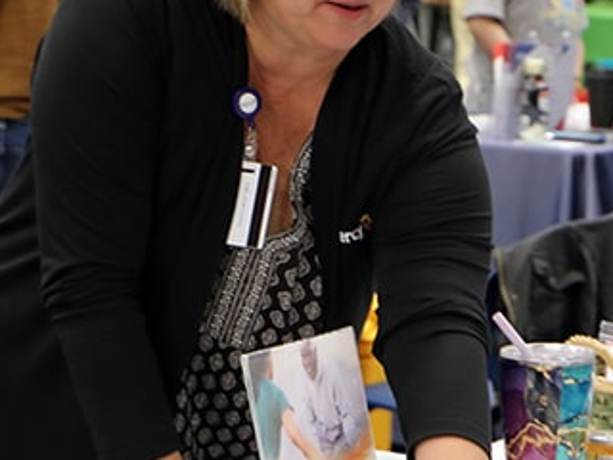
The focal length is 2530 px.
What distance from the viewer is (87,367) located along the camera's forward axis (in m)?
2.25

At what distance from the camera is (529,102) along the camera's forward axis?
6288 millimetres

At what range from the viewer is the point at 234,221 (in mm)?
2313

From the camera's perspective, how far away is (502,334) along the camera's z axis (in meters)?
2.56

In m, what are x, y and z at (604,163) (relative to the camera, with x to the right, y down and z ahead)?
(0.70, -0.15, 5.91)

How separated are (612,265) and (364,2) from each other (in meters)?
1.78

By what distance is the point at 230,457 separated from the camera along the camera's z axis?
95.6 inches

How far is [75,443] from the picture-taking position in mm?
2414

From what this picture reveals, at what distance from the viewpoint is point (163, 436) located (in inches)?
88.8

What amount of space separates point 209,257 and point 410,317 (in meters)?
0.20

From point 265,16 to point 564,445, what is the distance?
51 centimetres

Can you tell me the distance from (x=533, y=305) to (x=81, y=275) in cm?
163

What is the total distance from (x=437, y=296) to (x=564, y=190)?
11.6 feet

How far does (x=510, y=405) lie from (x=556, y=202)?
3460 mm

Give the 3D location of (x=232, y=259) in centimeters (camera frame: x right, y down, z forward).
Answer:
(-7, 3, 233)

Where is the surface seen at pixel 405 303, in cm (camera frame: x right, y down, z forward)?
(9, 7, 236)

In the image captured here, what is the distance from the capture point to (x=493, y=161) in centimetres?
592

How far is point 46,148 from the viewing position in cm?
226
